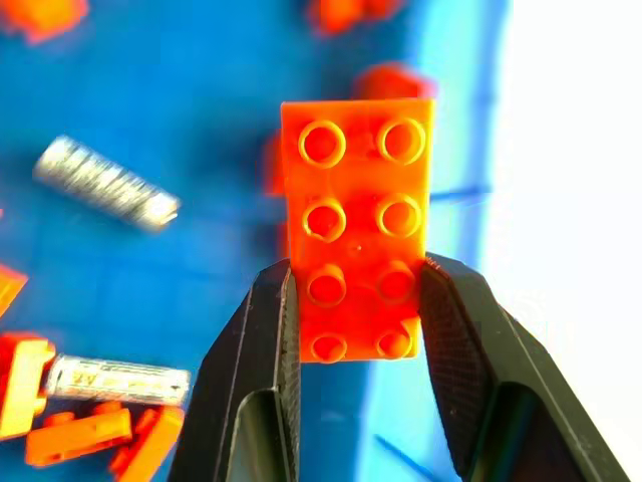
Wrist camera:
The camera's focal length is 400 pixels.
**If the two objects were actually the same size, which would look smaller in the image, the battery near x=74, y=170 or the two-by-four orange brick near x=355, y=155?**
the battery

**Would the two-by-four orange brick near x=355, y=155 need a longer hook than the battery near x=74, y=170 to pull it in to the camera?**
no

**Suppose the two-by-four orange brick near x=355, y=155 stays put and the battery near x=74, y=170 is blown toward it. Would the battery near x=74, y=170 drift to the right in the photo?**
yes

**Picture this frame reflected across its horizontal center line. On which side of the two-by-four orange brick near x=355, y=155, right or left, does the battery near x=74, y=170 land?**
left

